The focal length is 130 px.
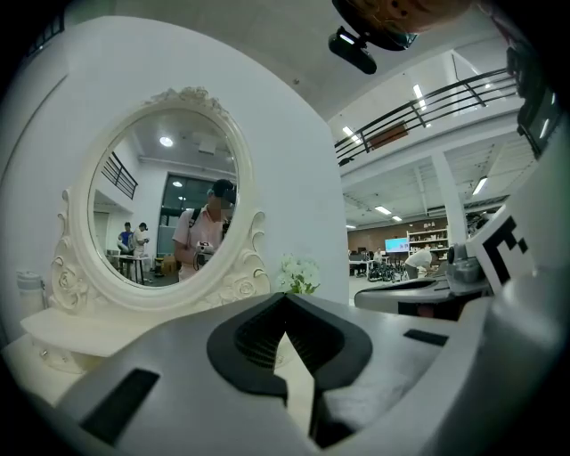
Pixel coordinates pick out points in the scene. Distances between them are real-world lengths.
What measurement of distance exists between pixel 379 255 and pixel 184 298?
620.1cm

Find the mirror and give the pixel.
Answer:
[170,215]

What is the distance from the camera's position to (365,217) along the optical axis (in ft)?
15.077

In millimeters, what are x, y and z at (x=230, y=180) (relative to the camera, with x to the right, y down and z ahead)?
(-166, -147, 394)

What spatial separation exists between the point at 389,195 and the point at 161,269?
15.380 ft

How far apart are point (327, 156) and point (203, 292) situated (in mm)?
940

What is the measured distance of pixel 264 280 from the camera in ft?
1.247

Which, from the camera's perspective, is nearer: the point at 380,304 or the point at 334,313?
the point at 334,313

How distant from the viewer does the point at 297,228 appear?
52.4 cm

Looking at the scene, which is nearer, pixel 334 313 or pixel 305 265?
pixel 334 313

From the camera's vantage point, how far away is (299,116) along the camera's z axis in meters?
0.688

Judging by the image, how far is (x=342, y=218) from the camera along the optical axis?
77.0 centimetres

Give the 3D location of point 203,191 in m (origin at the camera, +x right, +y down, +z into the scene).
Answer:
(-0.236, -0.106, 0.357)

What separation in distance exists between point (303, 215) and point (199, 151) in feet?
1.474

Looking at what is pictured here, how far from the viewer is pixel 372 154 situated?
2164mm

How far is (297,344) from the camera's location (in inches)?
3.04

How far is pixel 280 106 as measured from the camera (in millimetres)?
589

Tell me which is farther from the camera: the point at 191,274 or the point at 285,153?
the point at 285,153
